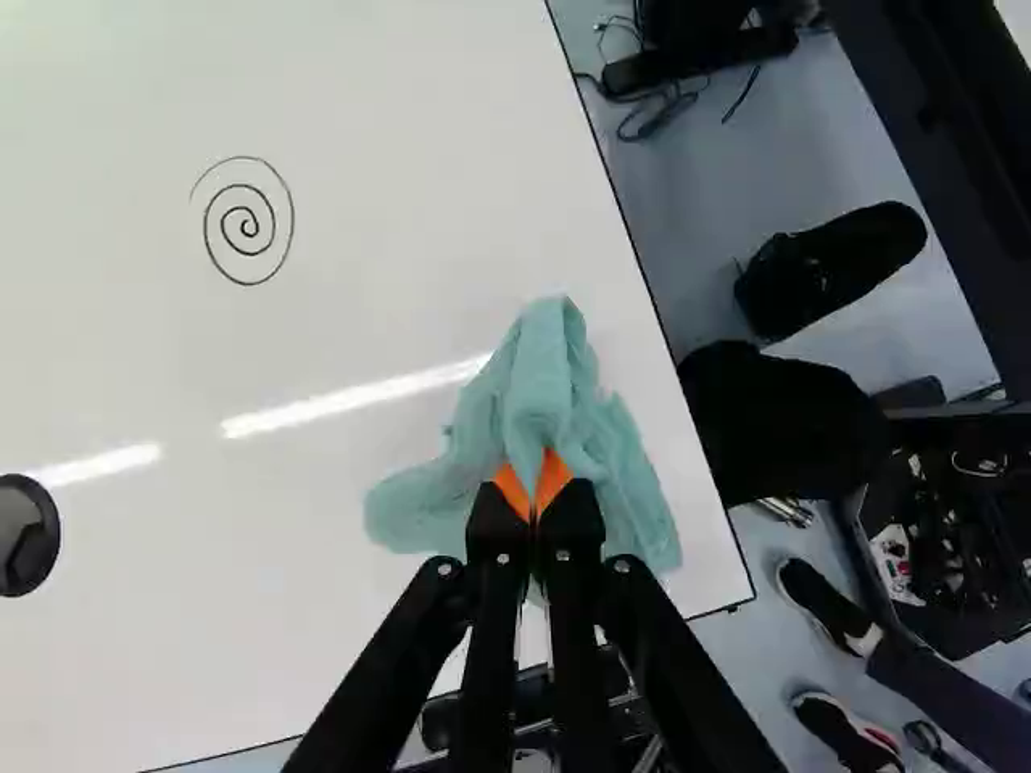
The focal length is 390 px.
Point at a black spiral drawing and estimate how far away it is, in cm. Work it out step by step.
Pixel: (245, 197)
Endpoints: (204, 232), (292, 206)
Size in pixels = √((292 − 204)² + (232 − 206)²) = 92 px
Real size ≈ 6.9 cm
Depth = focal length × real size ÷ size in pixels = 390 × 6.9 ÷ 92 = 29.2 cm
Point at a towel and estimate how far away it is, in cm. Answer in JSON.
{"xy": [535, 398], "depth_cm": 19.1}
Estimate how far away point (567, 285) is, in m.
0.280
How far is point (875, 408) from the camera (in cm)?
75.5
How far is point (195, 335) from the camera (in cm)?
27.5
